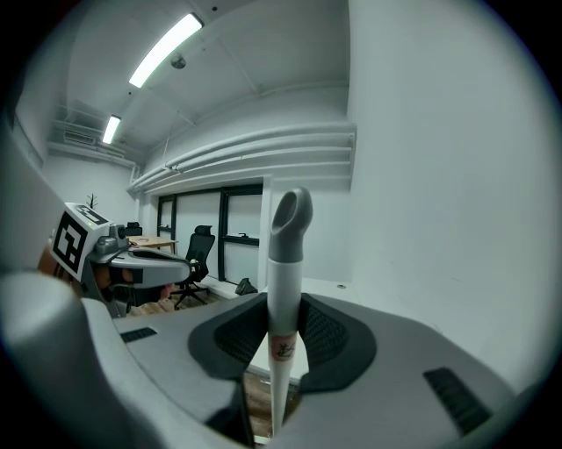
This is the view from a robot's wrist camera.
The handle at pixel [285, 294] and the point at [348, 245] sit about 5 feet from each other.
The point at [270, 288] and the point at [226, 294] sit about 7 feet from each other.
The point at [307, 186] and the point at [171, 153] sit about 10 feet from each other.
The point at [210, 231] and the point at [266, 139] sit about 5 feet from each other.
